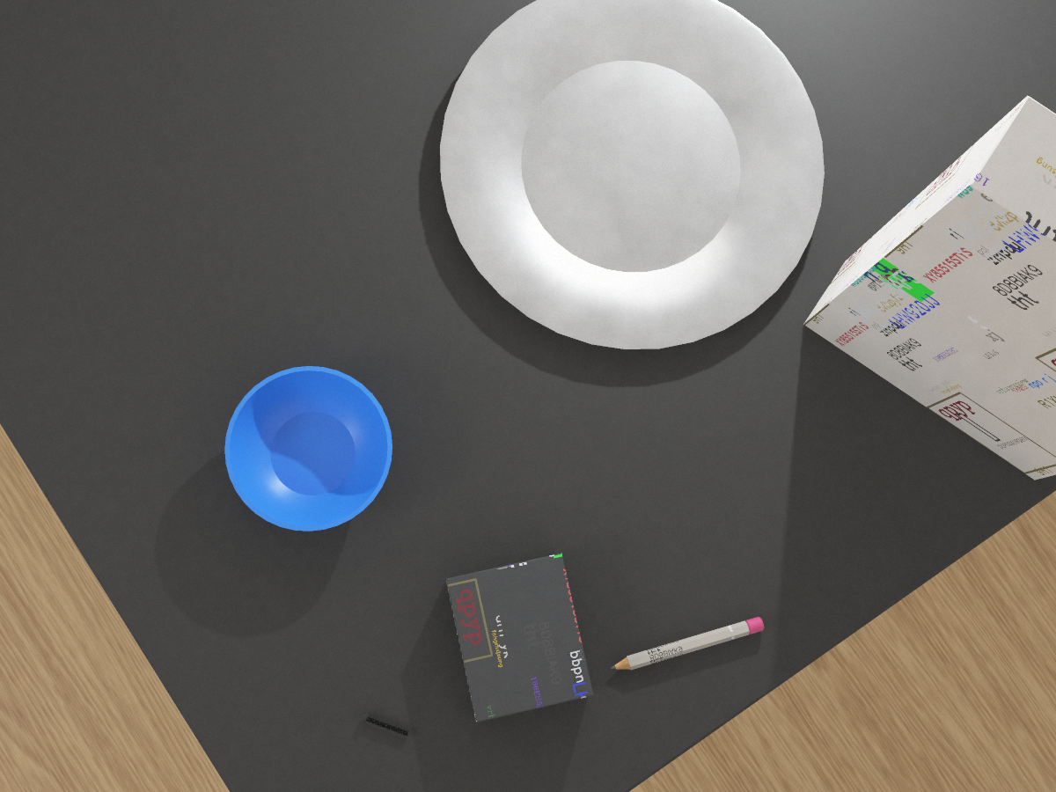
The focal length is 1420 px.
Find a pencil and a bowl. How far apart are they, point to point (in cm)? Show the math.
Pencil: pixel (691, 644), depth ≈ 92.2 cm
Bowl: pixel (308, 448), depth ≈ 93.2 cm
Gap in the image plane ≈ 28.0 cm
Depth gap = 93.2 - 92.2 = 1.0 cm
Total distance = sqrt(gap in the image plane^2 + depth gap^2) = sqrt(28.0^2 + 1.0^2) = 28.0 cm
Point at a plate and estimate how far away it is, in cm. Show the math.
Position in the image: (632, 167)
Edge pixels: (441, 174), (824, 174)
Span in pixels = 824 - 441 = 383 px
Physical span ≈ 26.1 cm
Distance = focal length * physical span / span in pixels = 1420 * 26.1 / 383 = 96.8 cm
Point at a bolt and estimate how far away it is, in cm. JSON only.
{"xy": [383, 724], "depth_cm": 90.6}
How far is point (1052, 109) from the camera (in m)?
1.007
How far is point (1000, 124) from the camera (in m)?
0.698
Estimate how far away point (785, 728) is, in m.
1.825
